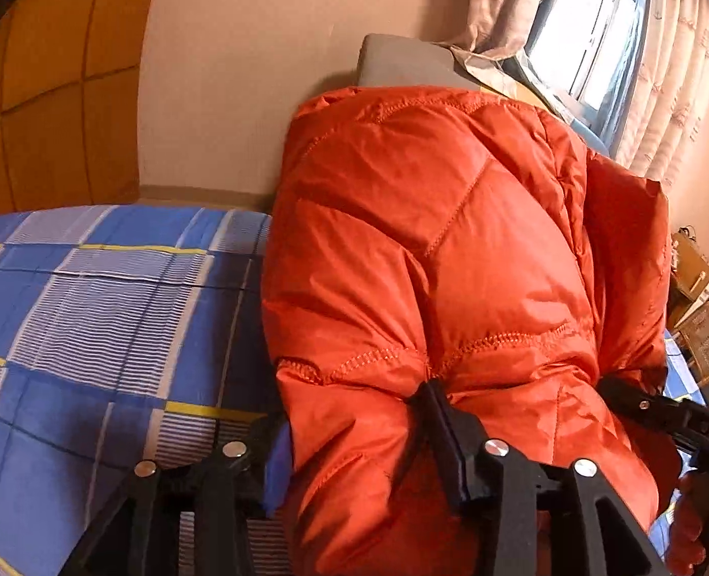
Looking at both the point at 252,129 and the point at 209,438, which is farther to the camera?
the point at 252,129

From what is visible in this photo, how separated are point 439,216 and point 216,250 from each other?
227 millimetres

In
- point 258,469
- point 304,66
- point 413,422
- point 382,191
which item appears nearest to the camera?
point 258,469

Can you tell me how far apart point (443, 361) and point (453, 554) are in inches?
2.81

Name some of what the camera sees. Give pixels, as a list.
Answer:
- bed [84,304]

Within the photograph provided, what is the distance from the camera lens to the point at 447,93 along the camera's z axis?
151 millimetres

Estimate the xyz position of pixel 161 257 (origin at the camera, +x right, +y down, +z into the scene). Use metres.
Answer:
(-0.180, -0.032, 0.251)

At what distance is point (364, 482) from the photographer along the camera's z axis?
0.077 meters

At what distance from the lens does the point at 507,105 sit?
0.153m

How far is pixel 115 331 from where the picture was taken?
0.591 feet

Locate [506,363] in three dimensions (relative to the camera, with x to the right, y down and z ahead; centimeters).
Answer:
(5.9, 2.8, 10.9)

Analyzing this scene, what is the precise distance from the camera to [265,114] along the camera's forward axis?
3.625ft

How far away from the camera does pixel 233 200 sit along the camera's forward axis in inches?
50.93

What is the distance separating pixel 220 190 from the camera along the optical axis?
1.311 meters

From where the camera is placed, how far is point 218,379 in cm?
18.0

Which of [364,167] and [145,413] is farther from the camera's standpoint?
[145,413]

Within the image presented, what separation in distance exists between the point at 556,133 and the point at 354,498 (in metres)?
0.229

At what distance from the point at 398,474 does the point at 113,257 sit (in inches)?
11.83
